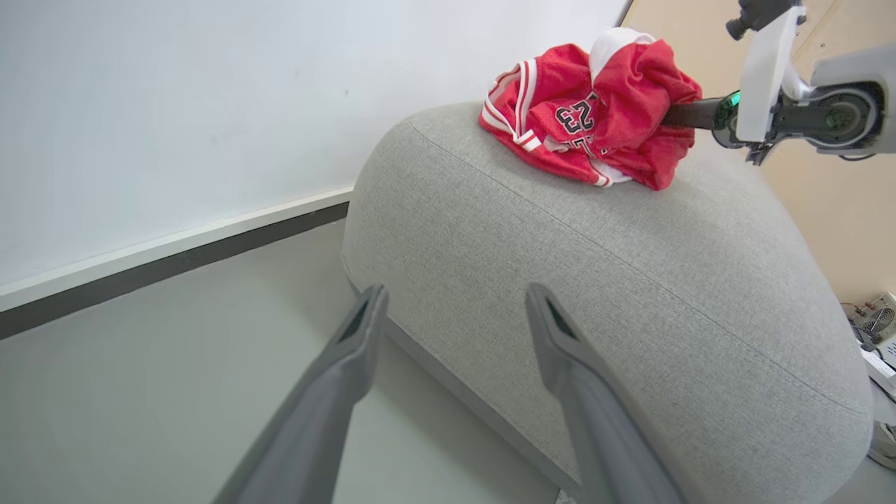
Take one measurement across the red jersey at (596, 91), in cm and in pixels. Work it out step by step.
Physical size ≈ 13.4 cm
Edge pixels: (572, 179), (615, 27)
Size in pixels = √((615 - 572)² + (179 - 27)²) = 158 px
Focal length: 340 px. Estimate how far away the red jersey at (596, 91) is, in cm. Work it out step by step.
Depth = focal length × physical size / size in pixels = 340 × 13.4 / 158 = 28.8 cm
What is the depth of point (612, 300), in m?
0.278
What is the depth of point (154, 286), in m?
0.465
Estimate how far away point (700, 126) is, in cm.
29.2
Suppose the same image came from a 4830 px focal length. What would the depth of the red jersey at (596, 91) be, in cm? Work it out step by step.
Depth = focal length × physical size / size in pixels = 4830 × 13.4 / 158 = 409.6 cm
